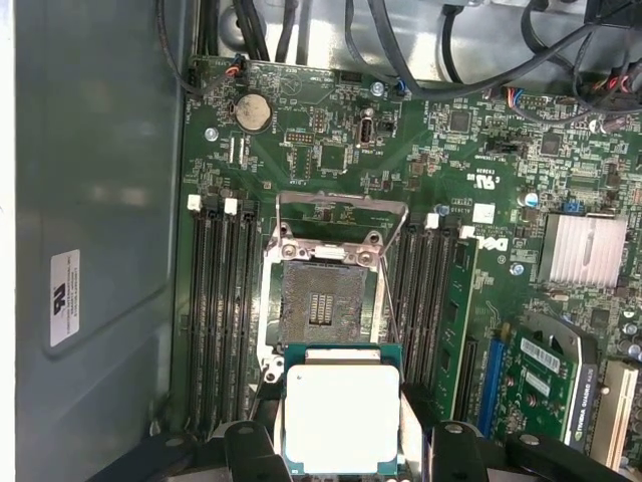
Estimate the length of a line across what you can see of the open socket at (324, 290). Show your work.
True span ≈ 7.7 cm
Edge pixels: (261, 281), (383, 299)
Apparent span = sqrt((383 - 261)^2 + (299 - 281)^2) = 123 px
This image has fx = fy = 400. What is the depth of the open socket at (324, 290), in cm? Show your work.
Depth = focal length * true span / apparent span = 400 * 7.7 / 123 = 25.0 cm
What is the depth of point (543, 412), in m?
0.204
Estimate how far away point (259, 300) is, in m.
0.247
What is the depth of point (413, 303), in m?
0.249
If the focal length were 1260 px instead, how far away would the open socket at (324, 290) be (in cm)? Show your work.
Depth = focal length * true span / apparent span = 1260 * 7.7 / 123 = 78.9 cm
